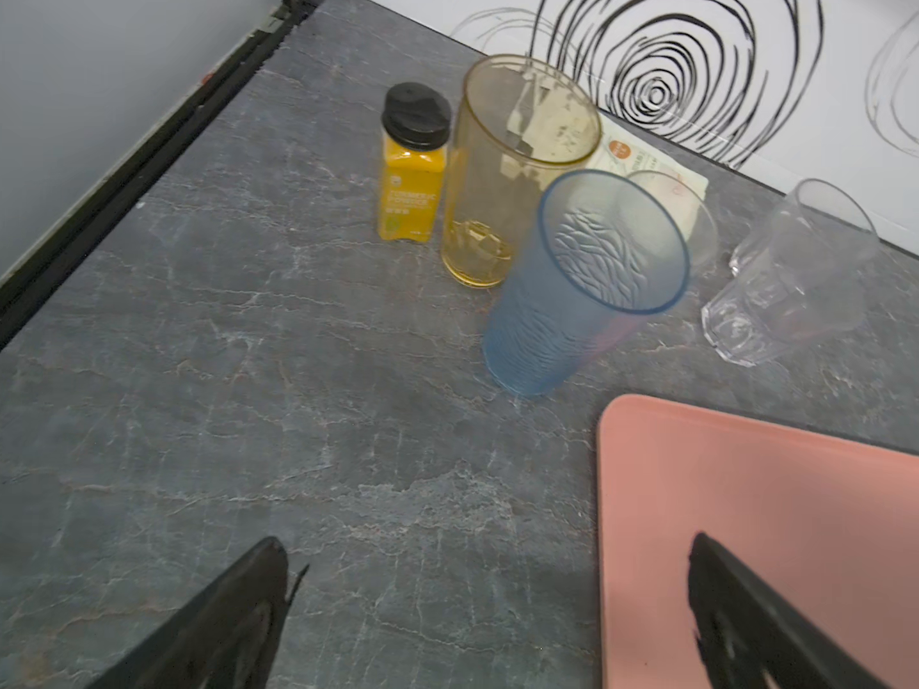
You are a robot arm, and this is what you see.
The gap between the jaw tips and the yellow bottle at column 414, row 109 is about ten inches.
